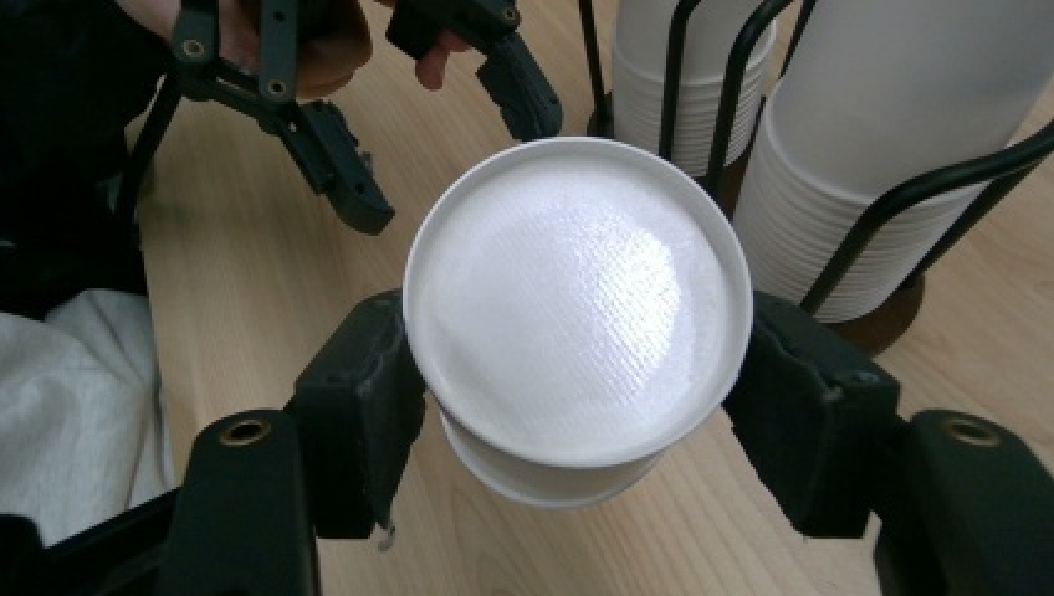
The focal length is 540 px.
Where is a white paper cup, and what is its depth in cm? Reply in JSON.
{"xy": [577, 304], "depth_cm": 8.8}
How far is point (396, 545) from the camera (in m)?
0.240
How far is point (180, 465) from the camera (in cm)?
27.7
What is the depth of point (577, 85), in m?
0.359
